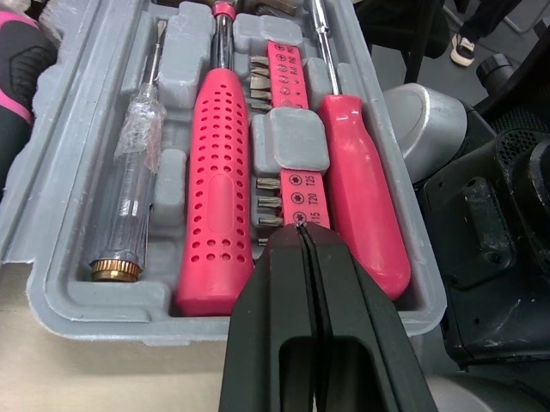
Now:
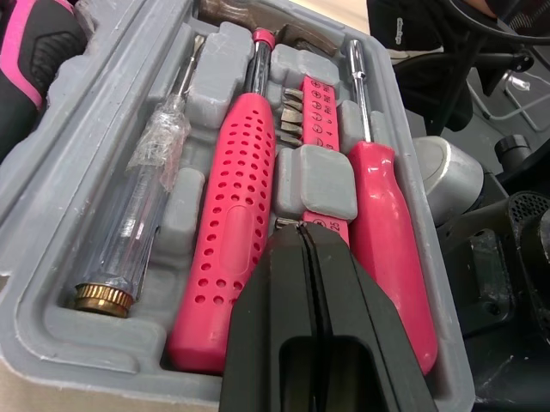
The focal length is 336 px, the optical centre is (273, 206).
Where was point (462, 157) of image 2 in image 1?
[442, 101]
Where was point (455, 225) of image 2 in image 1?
[446, 175]
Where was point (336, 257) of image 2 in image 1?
on the gripper
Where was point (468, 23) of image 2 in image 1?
out of view
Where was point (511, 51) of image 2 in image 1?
out of view
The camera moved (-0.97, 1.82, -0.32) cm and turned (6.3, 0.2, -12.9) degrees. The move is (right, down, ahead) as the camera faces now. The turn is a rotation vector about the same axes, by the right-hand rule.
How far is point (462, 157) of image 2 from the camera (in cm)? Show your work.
Match in image 1: (442, 101)
Lens distortion: small
Corrected for the turn = (442, 101) rotated by (-6.3, -0.2, 12.9) degrees = (452, 179)
Shift in y = 179 - 157 = 22 px
Pixels from centre = 179 - 206 = -27 px
Depth = (focal length × move down - pixels from centre × move ahead) / shift = (336 × 1.82 - (-27) × (-0.32)) / 22 = (611.52 - 8.64) / 22 = 602.88 / 22 = 27.4 cm
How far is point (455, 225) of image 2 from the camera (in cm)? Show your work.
Match in image 1: (446, 175)
Lens distortion: small
Corrected for the turn = (446, 175) rotated by (-6.3, -0.2, 12.9) degrees = (443, 251)
Shift in y = 251 - 225 = 26 px
Pixels from centre = 251 - 206 = 45 px
Depth = (focal length × move down - pixels from centre × move ahead) / shift = (336 × 1.82 - 45 × (-0.32)) / 26 = (611.52 - (-14.4)) / 26 = 625.92 / 26 = 24.1 cm
